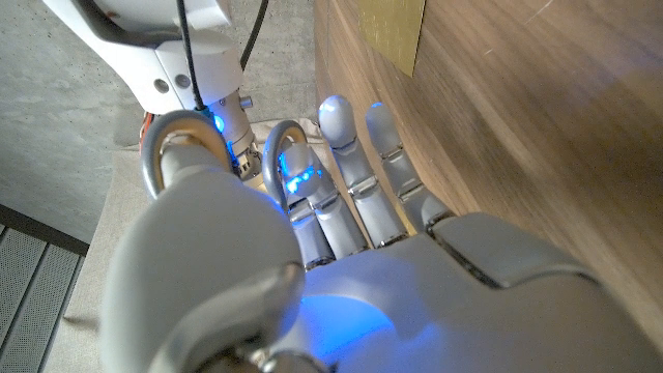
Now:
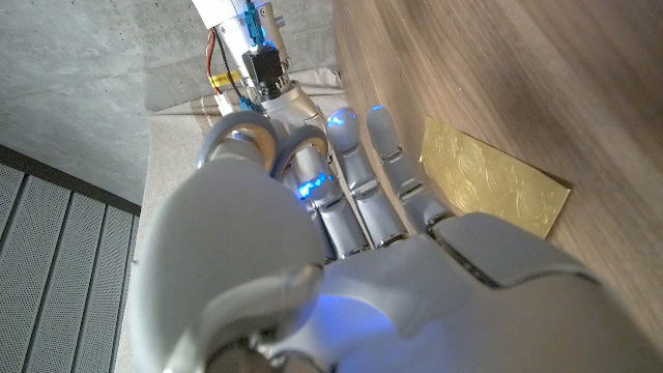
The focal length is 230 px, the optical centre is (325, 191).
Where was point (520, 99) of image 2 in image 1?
[490, 181]
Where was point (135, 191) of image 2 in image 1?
[86, 228]
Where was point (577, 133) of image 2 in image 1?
[549, 224]
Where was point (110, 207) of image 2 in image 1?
[51, 246]
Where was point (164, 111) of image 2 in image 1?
[134, 146]
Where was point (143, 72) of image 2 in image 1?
[117, 107]
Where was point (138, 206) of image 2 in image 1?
[86, 246]
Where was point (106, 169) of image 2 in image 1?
[55, 203]
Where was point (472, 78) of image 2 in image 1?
[443, 152]
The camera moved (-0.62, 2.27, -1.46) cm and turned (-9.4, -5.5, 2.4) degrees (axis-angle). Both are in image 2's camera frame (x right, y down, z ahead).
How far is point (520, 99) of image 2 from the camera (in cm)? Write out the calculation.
Match in image 1: (490, 181)
Lens distortion: small, but non-square pixels can throw off triangulation
Estimated depth ≈ 16.8 cm
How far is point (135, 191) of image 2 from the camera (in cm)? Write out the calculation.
Match in image 1: (86, 228)
Lens distortion: small
Without the rotation = (86, 228) rotated by (9.4, 5.5, -2.4) degrees = (132, 197)
Shift in y = 197 − 191 = 6 px, too small to triangulate
Estimated depth ≈ 153.4 cm
